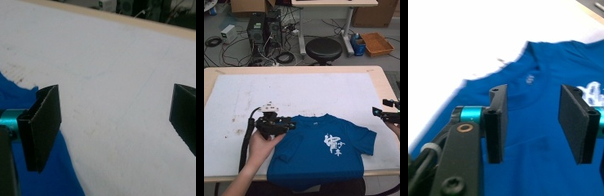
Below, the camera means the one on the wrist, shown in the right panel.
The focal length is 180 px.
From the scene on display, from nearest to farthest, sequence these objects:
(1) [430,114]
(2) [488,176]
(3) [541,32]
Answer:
(2) [488,176]
(1) [430,114]
(3) [541,32]

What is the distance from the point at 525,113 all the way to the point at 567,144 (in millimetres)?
55

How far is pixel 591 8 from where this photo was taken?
2205 millimetres

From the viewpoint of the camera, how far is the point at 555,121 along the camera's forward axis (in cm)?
19.8

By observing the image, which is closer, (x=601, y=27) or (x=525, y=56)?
(x=525, y=56)

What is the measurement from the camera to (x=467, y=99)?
18.2cm

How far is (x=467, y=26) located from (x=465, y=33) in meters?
0.019

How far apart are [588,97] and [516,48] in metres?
0.128

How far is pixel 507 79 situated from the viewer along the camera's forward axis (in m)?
0.216

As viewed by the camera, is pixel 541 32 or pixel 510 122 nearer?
pixel 510 122

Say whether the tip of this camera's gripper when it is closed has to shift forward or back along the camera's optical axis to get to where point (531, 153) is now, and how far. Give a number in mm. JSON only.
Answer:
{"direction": "forward", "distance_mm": 54}

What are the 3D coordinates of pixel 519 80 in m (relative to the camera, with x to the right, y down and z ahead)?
(0.017, -0.022, 0.220)

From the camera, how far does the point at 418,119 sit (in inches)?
6.49

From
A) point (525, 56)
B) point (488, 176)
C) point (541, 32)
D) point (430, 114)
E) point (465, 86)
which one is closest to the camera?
point (488, 176)

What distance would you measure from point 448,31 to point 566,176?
0.774 feet

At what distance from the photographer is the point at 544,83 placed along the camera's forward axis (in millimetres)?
229

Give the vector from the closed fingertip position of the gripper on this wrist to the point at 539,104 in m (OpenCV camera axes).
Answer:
(0.021, 0.001, 0.095)

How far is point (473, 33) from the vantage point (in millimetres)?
267

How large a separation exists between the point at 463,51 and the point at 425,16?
86 millimetres

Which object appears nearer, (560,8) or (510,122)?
(510,122)

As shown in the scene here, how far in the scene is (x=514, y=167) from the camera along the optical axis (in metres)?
0.154

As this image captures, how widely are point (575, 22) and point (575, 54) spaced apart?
0.523 ft

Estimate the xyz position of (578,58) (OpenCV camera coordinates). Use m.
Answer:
(0.119, -0.065, 0.282)

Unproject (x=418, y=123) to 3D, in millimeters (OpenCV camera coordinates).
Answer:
(-78, 23, 162)

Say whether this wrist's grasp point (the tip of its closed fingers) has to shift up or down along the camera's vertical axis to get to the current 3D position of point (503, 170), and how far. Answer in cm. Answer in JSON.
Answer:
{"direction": "down", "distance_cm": 5.5}

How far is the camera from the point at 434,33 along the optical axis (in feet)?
0.799

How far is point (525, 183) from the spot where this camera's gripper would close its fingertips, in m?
0.075
